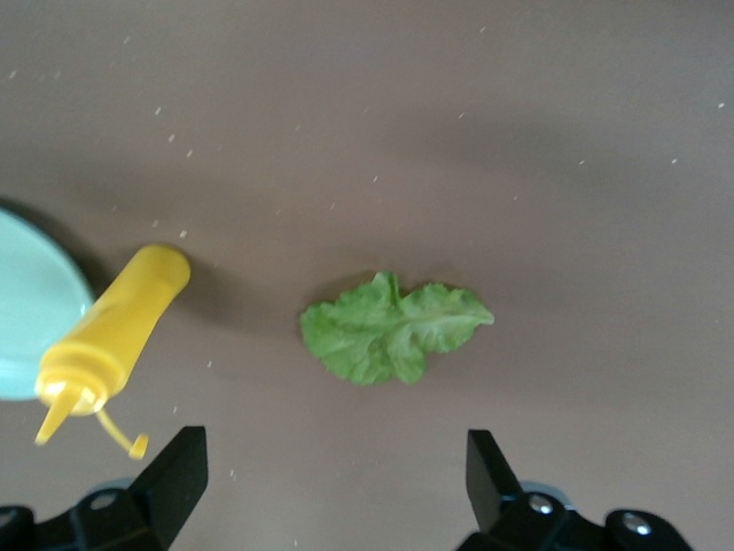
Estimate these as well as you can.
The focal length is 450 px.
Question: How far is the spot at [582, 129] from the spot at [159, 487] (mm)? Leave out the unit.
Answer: 345

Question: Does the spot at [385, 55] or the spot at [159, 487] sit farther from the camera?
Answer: spot at [385, 55]

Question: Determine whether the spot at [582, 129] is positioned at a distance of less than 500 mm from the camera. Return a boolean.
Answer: True

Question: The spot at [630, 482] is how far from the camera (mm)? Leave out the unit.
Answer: 523

